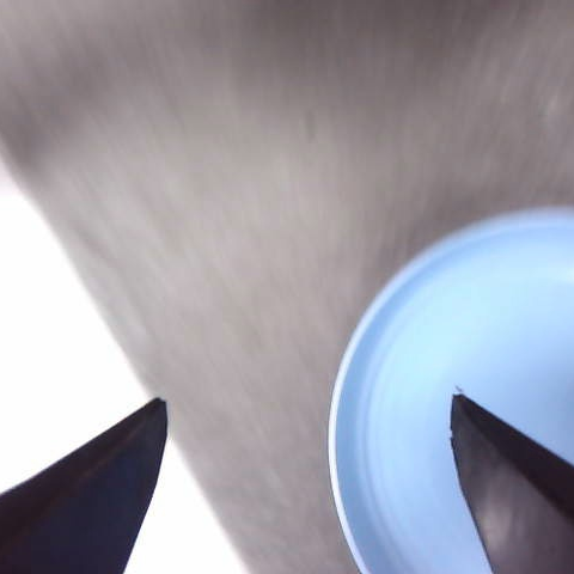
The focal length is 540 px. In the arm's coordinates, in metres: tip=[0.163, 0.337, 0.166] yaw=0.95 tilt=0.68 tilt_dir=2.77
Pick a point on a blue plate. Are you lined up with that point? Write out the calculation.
Blue plate: at (542, 313)
Where the gripper would land if lowered vertically: (362, 428)
Gap right in the image ≈ 0.082 m
Gap up in the image ≈ 0.052 m
Image right, in the arm's axes = (cos(yaw), sin(yaw)) = (cos(0.95), sin(0.95)) = (0.582, 0.813)
Image up, in the arm's axes = (-sin(yaw), cos(yaw)) = (-0.813, 0.582)
Move = gap right × image right + gap up × image up = 0.082 × (0.582, 0.813) + 0.052 × (-0.813, 0.582) = (0.005, 0.097) m
Target = tip + move = (0.163, 0.337) + (0.005, 0.097) = (0.168, 0.434) m
Distance to move = √(0.005² + 0.097²) = 0.097 m
Lined up (within 0.02 m)? 0.097 ≥ 0.02, so no
